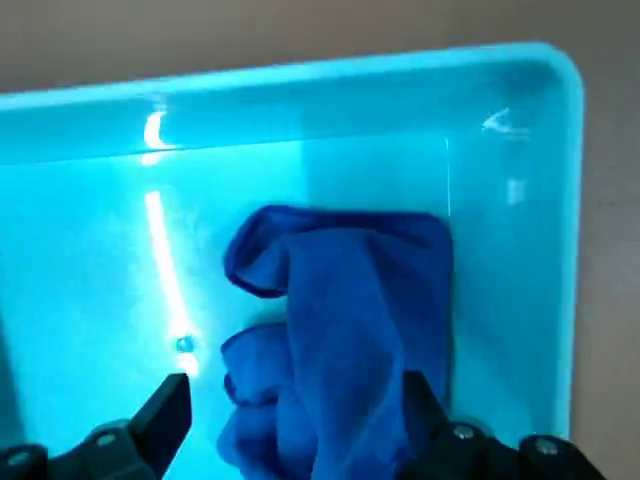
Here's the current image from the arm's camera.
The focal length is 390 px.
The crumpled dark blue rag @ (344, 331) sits three centimetres from the gripper's fingertips.
